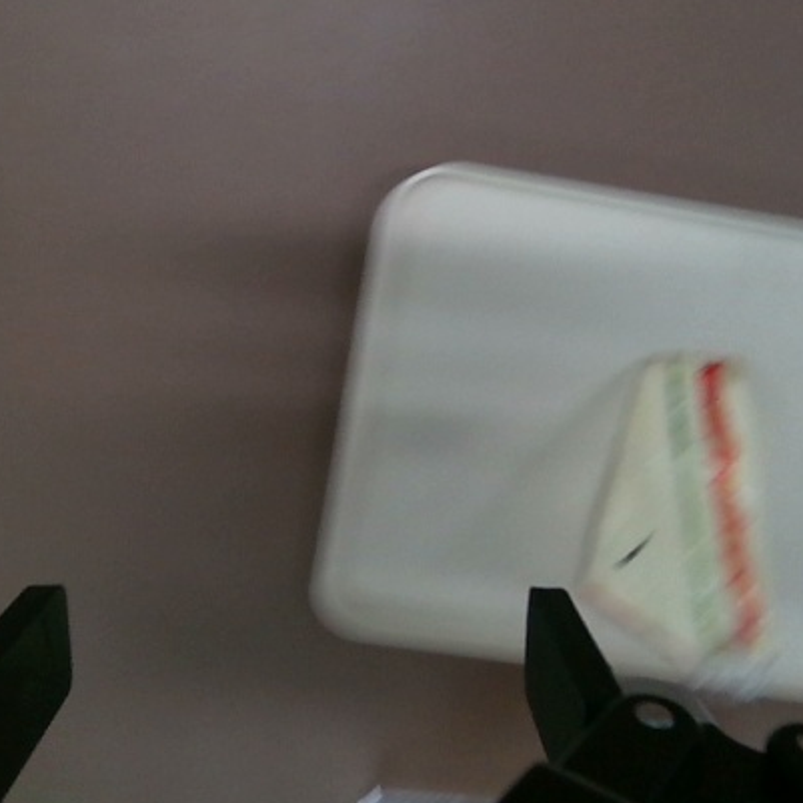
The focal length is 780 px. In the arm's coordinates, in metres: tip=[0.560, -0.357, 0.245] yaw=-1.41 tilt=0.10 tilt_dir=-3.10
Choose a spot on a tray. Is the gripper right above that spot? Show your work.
Tray: pixel (479, 377)
Spot straight below the gripper: (340, 323)
Gap right in the image ≈ 0.072 m
Gap up in the image ≈ -0.030 m
Image right, in the arm's axes = (cos(yaw), sin(yaw)) = (cos(-1.41), sin(-1.41)) = (0.160, -0.987)
Image up, in the arm's axes = (-sin(yaw), cos(yaw)) = (0.987, 0.160)
Move = gap right · image right + gap up · image up = 0.072 · (0.160, -0.987) + (-0.030) · (0.987, 0.160) = (-0.018, -0.076) m
Goal = tip + move = (0.560, -0.357) + (-0.018, -0.076) = (0.542, -0.433) m
Distance to move = √((-0.018)² + (-0.076)²) = 0.078 m
Lined up (within 0.02 m)? 0.078 ≥ 0.02, so no
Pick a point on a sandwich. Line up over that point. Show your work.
Sandwich: pixel (681, 517)
Spot straight below the gripper: (340, 323)
Gap right in the image ≈ 0.167 m
Gap up in the image ≈ -0.090 m
Image right, in the arm's axes = (cos(yaw), sin(yaw)) = (cos(-1.41), sin(-1.41)) = (0.160, -0.987)
Image up, in the arm's axes = (-sin(yaw), cos(yaw)) = (0.987, 0.160)
Move = gap right · image right + gap up · image up = 0.167 · (0.160, -0.987) + (-0.090) · (0.987, 0.160) = (-0.062, -0.179) m
Goal = tip + move = (0.560, -0.357) + (-0.062, -0.179) = (0.498, -0.536) m
Distance to move = √((-0.062)² + (-0.179)²) = 0.189 m
Already lined up (within 0.02 m)? 0.189 ≥ 0.02, so no
